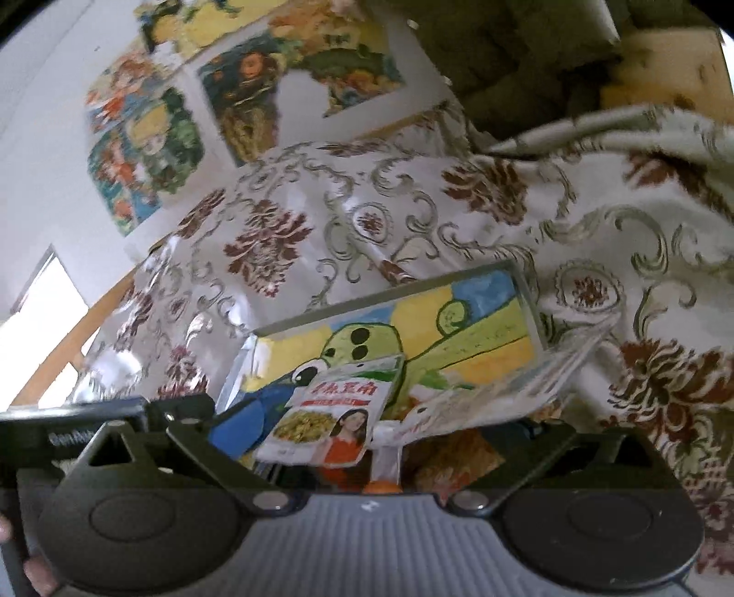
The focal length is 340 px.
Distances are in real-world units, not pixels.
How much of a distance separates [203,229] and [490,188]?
556 millimetres

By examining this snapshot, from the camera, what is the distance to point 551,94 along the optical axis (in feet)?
1.21

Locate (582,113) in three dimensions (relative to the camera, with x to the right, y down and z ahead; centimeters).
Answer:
(29.8, -28.9, 34.7)

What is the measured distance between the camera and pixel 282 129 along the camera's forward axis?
0.84 meters

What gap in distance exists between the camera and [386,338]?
378 mm

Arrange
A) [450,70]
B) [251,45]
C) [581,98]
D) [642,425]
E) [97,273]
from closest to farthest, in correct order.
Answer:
1. [642,425]
2. [581,98]
3. [450,70]
4. [251,45]
5. [97,273]

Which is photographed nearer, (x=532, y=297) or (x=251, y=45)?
(x=532, y=297)

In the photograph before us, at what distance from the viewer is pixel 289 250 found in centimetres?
50.6

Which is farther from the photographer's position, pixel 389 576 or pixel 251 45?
pixel 251 45

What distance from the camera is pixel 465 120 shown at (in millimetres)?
624

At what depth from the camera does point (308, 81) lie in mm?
765

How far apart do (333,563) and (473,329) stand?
309 millimetres

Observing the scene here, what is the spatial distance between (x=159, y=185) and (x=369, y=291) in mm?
948

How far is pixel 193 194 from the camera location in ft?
3.08

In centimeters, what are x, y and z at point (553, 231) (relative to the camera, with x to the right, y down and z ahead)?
(18.4, -8.9, 30.2)

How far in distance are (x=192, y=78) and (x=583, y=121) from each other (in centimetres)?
102.3

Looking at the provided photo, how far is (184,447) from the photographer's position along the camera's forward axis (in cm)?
7.1

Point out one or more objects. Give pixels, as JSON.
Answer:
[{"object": "white crinkled packet", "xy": [482, 400]}]
